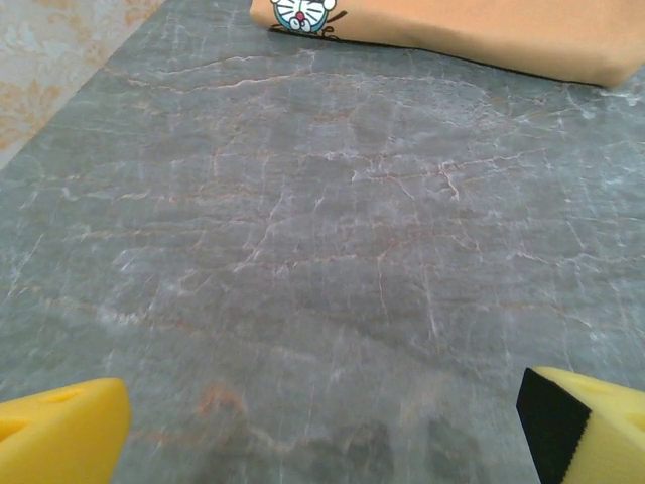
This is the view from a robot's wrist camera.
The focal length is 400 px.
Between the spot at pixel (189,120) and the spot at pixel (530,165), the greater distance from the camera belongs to the spot at pixel (189,120).
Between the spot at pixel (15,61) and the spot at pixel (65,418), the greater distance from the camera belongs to the spot at pixel (15,61).
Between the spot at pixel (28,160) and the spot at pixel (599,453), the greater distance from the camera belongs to the spot at pixel (28,160).
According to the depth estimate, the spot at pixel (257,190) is 19 cm from the camera.
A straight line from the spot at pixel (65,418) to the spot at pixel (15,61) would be 27 cm long.
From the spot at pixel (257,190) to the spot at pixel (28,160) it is 13 cm.
